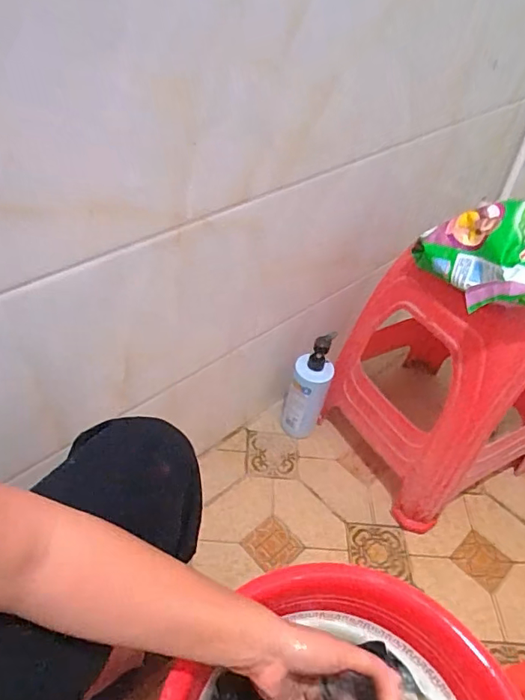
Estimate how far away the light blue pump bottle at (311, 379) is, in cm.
108.9
